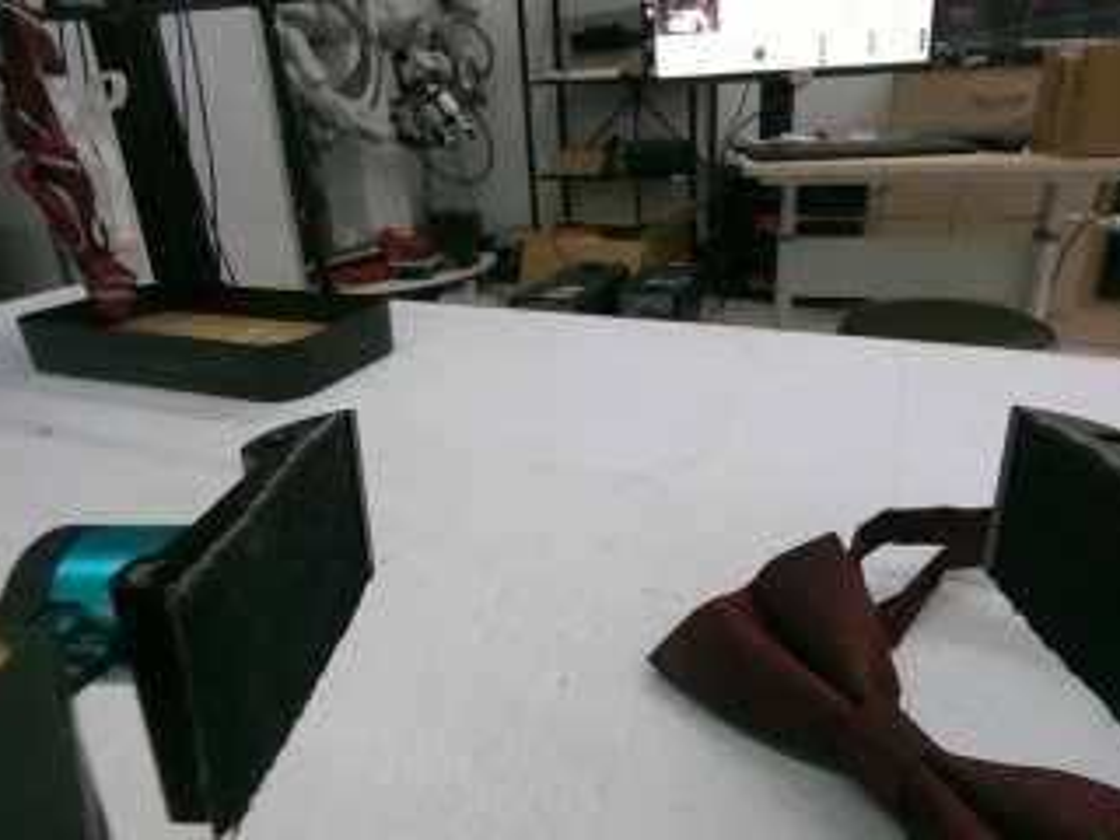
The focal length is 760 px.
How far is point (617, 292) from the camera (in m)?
1.87
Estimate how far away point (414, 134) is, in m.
2.83
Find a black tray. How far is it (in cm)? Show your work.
Pixel: (75, 344)
Edges: (22, 333), (389, 351)
Span in pixels = sqrt((389 - 22)^2 + (351 - 333)^2) = 367 px
True span ≈ 20.4 cm
Depth = focal length * true span / span in pixels = 760 * 20.4 / 367 = 42.2 cm
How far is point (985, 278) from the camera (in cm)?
173.9
